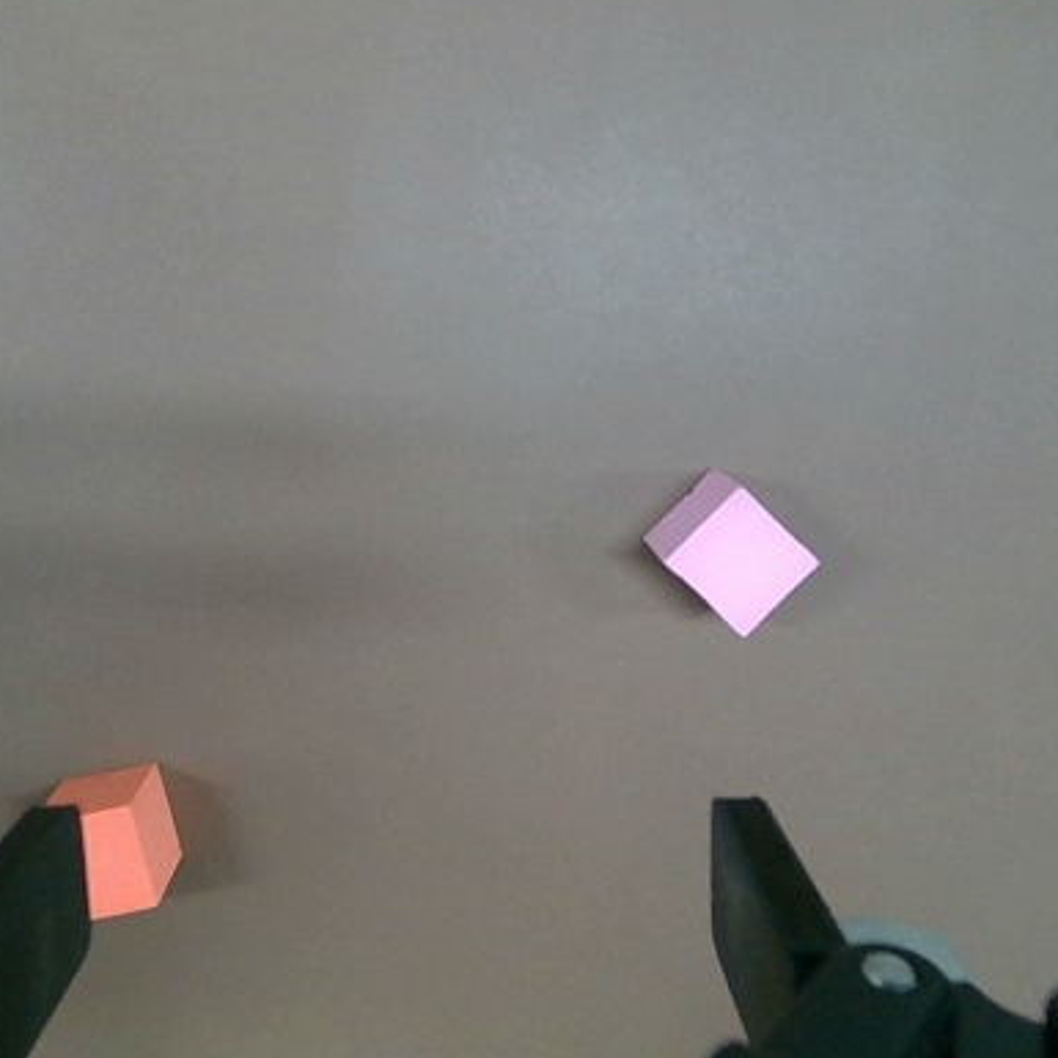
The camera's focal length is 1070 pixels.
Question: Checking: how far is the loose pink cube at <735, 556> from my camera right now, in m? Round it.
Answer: 0.57 meters

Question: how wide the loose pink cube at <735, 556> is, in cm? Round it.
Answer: 8 centimeters

